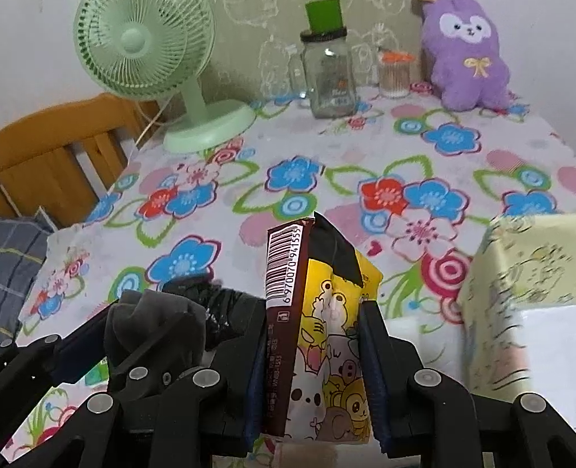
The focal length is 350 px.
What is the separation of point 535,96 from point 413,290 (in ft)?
2.010

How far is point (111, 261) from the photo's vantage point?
39.0 cm

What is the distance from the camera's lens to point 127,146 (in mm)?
768

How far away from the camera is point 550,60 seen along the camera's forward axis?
0.506 metres

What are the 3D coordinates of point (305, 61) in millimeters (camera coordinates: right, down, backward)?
(22, -259, -486)

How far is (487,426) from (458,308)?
0.689 feet

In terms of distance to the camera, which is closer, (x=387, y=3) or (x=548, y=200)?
(x=548, y=200)

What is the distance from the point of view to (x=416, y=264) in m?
0.293

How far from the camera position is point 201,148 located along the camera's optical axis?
1.809 feet

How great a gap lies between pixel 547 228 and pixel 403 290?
13.4 cm

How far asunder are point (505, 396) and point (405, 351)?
0.077 meters

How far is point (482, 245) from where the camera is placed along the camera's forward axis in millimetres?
186

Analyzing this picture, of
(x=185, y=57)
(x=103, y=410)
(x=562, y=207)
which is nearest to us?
(x=103, y=410)

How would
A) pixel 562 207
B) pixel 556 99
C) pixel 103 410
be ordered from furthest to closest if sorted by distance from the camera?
pixel 556 99 → pixel 562 207 → pixel 103 410

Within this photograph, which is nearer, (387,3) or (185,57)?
(185,57)

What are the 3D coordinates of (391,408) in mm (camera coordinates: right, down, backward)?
(23, 40, -70)

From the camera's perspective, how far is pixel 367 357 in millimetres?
93

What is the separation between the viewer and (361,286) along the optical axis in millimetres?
124

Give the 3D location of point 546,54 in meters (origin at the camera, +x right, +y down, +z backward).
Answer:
(0.517, -0.365, -0.501)

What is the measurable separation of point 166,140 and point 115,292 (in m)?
0.330

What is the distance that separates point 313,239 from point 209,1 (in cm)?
42.3

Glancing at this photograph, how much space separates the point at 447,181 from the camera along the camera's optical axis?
365mm

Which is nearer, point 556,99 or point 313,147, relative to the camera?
point 313,147
